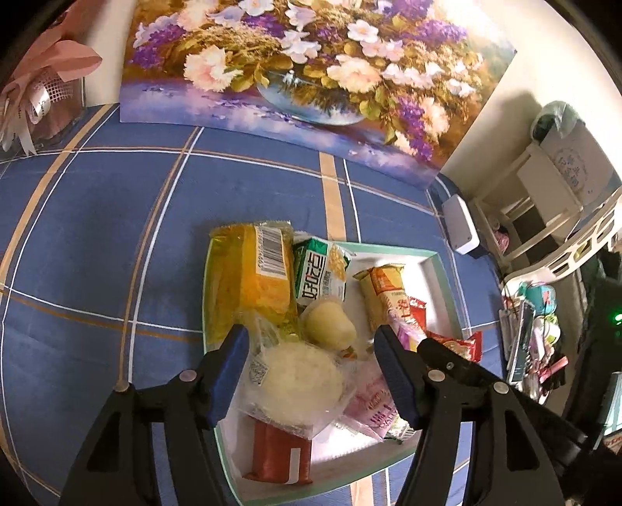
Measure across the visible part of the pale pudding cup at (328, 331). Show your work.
True size ≈ 4.9 cm
Opposite edges: (313, 302), (340, 352)
Size in the image = sqrt((340 - 313)^2 + (352 - 302)^2) = 57 px
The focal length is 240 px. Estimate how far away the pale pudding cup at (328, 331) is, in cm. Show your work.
Distance from the camera = focal length * true size / size in the image = 240 * 4.9 / 57 = 20.6 cm
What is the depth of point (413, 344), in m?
0.208
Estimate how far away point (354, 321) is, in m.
0.244
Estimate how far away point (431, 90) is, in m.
0.269
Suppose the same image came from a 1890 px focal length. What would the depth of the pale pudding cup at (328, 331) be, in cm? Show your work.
Distance from the camera = focal length * true size / size in the image = 1890 * 4.9 / 57 = 162.5 cm
